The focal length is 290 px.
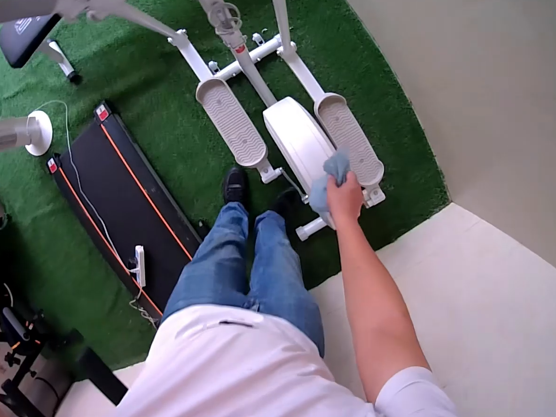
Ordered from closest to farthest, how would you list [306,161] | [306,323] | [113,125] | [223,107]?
[306,323], [306,161], [223,107], [113,125]

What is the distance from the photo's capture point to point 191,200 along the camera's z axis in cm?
135.1

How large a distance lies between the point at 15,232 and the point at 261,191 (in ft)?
5.410

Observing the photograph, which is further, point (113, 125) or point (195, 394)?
point (113, 125)

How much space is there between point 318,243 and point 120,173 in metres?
0.999

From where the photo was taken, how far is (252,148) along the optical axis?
101.7 centimetres

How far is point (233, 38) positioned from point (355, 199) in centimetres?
55.9

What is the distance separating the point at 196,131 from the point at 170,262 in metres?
0.631

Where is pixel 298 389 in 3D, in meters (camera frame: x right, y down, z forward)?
(0.027, 0.183, 0.253)

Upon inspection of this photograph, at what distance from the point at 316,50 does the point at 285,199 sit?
701 millimetres

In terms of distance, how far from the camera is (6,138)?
1.140m

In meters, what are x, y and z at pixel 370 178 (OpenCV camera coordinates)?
(0.349, -0.115, 1.049)

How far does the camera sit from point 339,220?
563mm

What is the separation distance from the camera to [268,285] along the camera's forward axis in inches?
28.64

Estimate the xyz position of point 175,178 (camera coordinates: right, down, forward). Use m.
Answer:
(-0.483, -0.147, 1.317)

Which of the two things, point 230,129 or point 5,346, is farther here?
point 5,346

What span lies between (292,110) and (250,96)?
422 mm

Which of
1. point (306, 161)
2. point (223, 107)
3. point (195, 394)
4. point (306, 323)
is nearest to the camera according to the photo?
point (195, 394)

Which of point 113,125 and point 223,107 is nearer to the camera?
point 223,107

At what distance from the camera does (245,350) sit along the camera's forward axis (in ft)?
1.073

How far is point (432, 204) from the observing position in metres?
1.397

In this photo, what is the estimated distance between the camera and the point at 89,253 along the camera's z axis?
4.523ft

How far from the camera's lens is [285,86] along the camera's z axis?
1.195 metres
